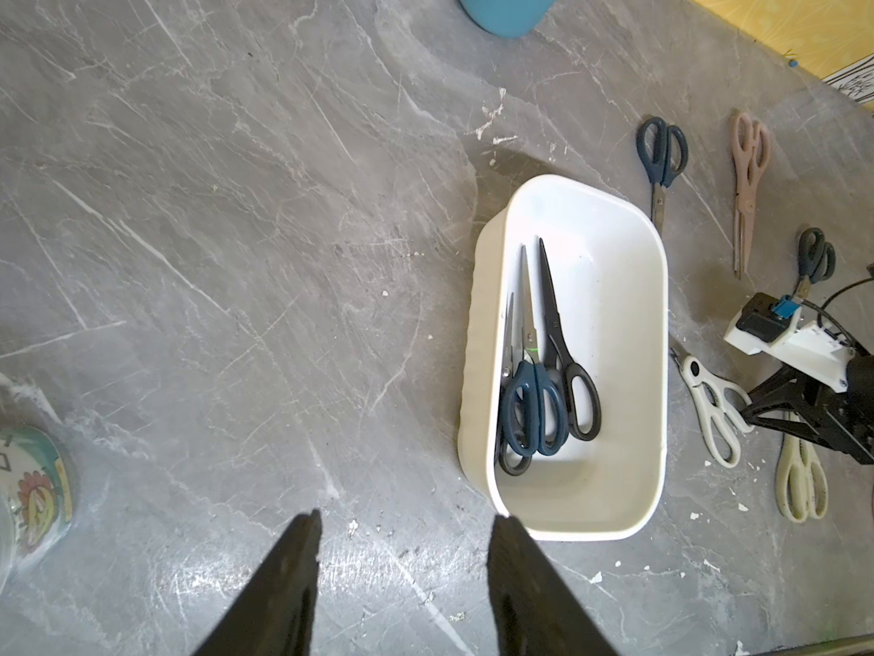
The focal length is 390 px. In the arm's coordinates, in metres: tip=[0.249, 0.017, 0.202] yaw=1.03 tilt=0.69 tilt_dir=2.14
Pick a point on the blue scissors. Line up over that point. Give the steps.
Blue scissors: pixel (531, 385)
Spot straight below the gripper: (303, 429)
Offset right in the image ≈ 0.181 m
Offset up in the image ≈ 0.026 m
Image right, in the arm's axes = (cos(yaw), sin(yaw)) = (cos(1.03), sin(1.03)) = (0.515, 0.857)
Image up, in the arm's axes = (-sin(yaw), cos(yaw)) = (-0.857, 0.515)
Move = offset right * image right + offset up * image up = 0.181 * (0.515, 0.857) + 0.026 * (-0.857, 0.515) = (0.071, 0.169) m
Goal = tip + move = (0.249, 0.017) + (0.071, 0.169) = (0.320, 0.186) m
Length of the move = sqrt(0.071^2 + 0.169^2) = 0.183 m
Already lined up (within 0.02 m)? 0.183 >= 0.02, so no
